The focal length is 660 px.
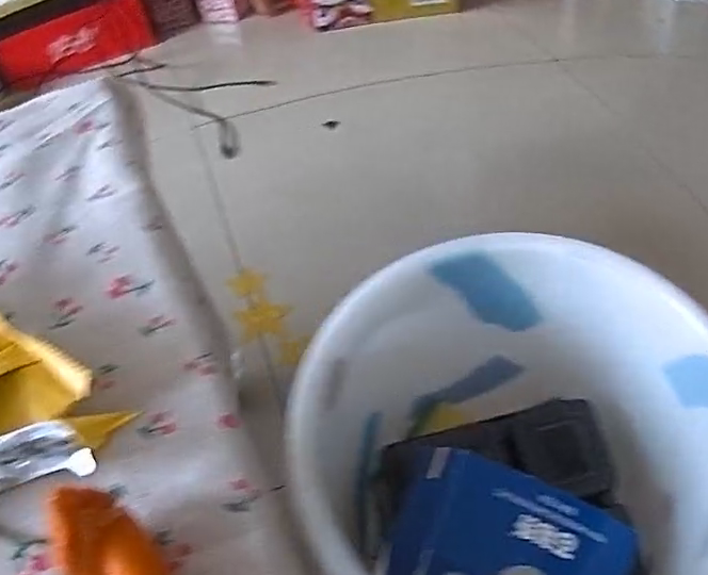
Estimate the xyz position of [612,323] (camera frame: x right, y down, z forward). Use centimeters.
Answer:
(11.9, 1.0, 28.8)

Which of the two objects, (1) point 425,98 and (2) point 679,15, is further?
(2) point 679,15

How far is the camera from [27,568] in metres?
0.179

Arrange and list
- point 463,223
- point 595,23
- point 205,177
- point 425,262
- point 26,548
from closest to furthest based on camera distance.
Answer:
point 26,548 < point 425,262 < point 463,223 < point 205,177 < point 595,23

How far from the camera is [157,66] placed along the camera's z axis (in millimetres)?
1079

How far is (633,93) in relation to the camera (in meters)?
0.965

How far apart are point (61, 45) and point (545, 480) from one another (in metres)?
1.129

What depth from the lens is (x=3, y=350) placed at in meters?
0.223

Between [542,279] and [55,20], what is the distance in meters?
1.069

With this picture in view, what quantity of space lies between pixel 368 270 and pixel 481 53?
54.2 cm

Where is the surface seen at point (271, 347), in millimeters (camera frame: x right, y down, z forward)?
(-80, 59, 638)

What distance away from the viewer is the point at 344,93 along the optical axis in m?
0.956

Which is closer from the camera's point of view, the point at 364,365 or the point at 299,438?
the point at 299,438

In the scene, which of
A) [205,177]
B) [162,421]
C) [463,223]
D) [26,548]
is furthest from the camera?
[205,177]

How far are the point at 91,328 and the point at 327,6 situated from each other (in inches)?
38.32

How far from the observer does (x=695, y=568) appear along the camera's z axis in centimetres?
22.6

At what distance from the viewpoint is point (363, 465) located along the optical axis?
0.306 m

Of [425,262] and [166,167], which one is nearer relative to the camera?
[425,262]

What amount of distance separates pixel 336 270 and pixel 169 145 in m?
0.359

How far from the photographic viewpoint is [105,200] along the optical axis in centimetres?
31.4

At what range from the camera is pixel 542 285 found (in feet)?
0.958

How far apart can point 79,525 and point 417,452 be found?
0.517ft

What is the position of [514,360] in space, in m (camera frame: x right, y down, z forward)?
(0.083, 0.034, 0.333)
